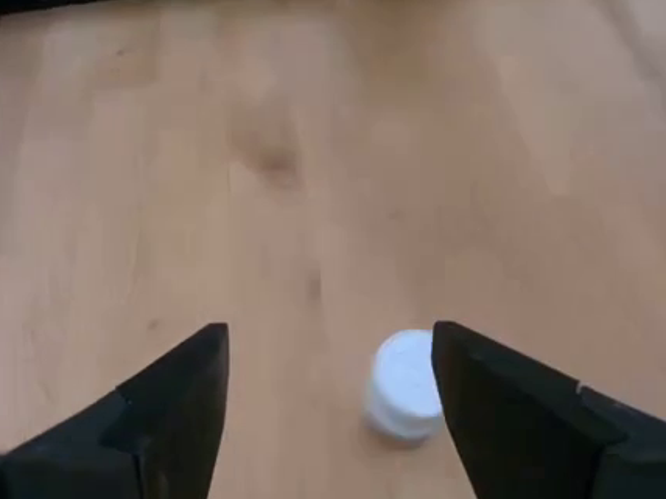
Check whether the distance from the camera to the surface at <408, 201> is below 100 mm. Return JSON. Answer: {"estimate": false}
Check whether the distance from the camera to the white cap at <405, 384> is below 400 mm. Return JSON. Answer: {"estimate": true}
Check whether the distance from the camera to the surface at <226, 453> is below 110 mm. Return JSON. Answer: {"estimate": false}
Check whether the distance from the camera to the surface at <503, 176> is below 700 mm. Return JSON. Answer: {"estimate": true}
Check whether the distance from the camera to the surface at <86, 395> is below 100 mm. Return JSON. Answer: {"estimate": false}
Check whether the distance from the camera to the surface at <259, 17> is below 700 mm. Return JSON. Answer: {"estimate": true}
